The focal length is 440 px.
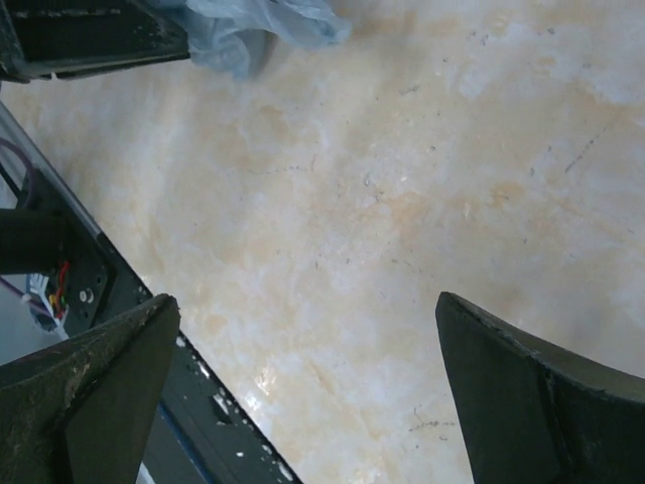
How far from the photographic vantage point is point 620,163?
175mm

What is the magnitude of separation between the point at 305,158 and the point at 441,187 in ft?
0.287

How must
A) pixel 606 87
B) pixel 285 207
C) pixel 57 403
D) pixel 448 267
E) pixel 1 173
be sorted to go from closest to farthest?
pixel 57 403 → pixel 606 87 → pixel 448 267 → pixel 285 207 → pixel 1 173

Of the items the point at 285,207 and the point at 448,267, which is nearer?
the point at 448,267

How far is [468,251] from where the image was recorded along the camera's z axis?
0.210m

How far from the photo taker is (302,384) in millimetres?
268

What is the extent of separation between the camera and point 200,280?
12.67 inches

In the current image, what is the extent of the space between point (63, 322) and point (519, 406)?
1.500 feet

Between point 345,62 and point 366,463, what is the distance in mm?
227

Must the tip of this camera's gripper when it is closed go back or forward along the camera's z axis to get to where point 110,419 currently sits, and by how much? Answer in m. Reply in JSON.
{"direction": "back", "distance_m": 0.051}

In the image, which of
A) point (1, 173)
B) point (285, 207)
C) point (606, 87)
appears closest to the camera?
point (606, 87)

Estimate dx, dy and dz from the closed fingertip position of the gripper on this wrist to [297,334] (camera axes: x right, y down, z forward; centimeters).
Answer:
(-1.0, 3.6, 12.1)

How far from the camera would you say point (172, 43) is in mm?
234

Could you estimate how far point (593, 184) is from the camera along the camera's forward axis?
18.0cm

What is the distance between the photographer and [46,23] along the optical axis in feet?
0.684

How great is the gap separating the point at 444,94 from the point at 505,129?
35mm

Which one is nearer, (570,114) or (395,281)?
(570,114)

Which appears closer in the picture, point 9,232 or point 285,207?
point 285,207

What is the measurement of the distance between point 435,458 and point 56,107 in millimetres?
480

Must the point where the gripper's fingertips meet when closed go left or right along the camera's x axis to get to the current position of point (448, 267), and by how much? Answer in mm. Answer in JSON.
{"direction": "right", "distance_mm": 68}

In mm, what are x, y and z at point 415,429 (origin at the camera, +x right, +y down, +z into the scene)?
(48, 97, 225)

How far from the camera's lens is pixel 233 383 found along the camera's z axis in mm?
303

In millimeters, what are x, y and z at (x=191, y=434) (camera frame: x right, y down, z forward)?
(-98, 145, 325)

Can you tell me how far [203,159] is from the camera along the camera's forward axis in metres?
0.319

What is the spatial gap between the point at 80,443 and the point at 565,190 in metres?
0.193

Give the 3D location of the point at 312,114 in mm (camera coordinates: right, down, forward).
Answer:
(-6, -76, 261)

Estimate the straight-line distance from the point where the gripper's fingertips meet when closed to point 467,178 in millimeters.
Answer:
109
